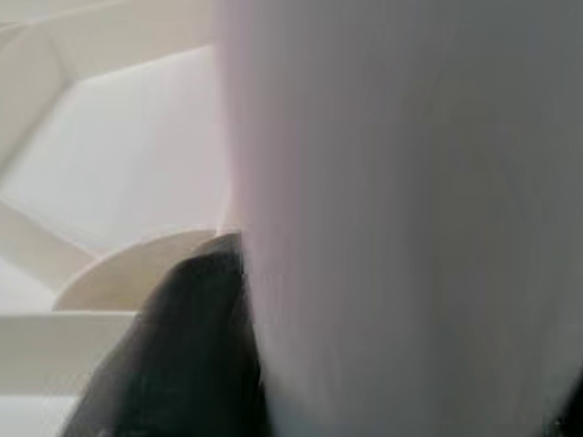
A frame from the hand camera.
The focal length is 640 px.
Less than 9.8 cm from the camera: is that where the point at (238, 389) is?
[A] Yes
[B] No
A

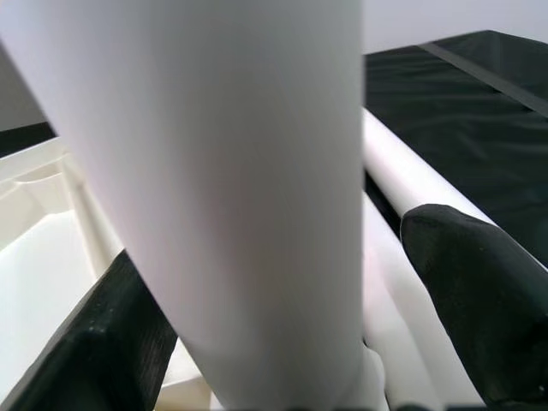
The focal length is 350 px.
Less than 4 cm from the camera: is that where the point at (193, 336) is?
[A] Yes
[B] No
B

